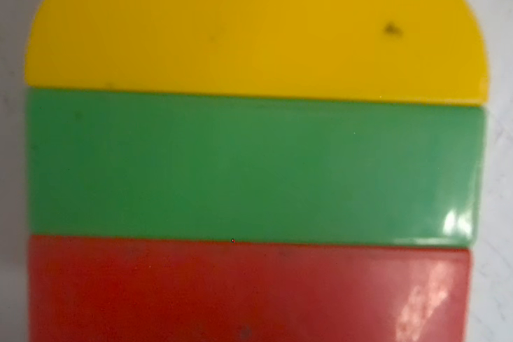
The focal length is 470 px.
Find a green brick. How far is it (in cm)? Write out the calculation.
Location: (140, 164)
Opposite edges: (251, 240), (257, 98)
Size in pixels = sqrt((257 - 251)**2 + (240 - 98)**2) = 142 px
Physical size ~ 1.8 cm
Distance from the camera = focal length * physical size / size in pixels = 470 * 1.8 / 142 = 6.0 cm
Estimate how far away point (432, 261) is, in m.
0.067
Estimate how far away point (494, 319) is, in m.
0.110
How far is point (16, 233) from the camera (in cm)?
9.6
